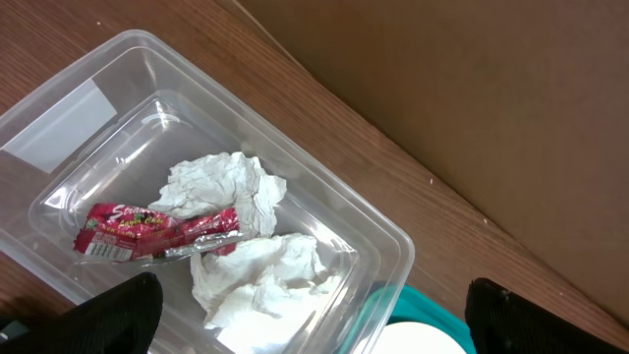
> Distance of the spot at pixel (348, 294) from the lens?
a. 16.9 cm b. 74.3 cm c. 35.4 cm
c
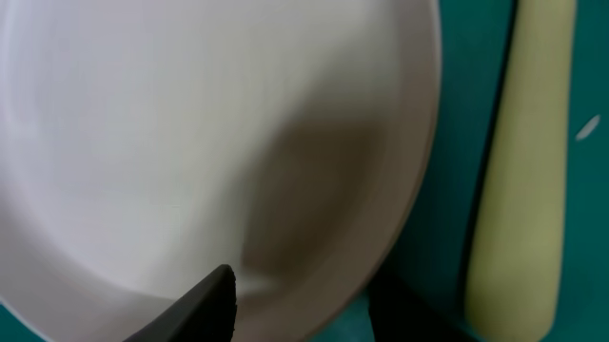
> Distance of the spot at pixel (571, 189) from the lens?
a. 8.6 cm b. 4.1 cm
a
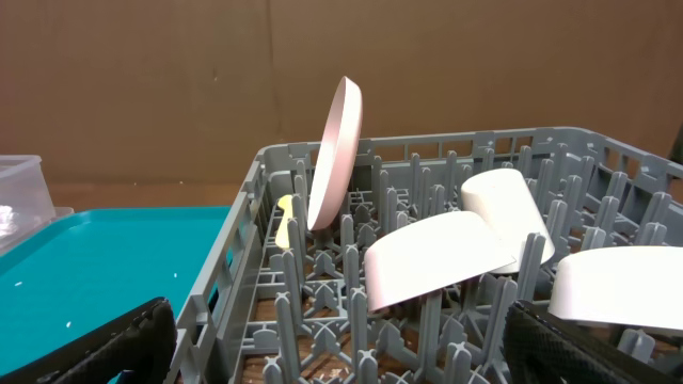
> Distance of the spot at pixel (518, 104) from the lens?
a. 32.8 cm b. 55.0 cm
b
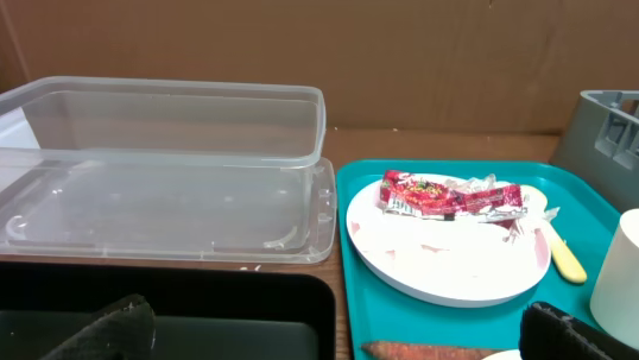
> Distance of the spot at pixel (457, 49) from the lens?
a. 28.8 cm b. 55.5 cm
b
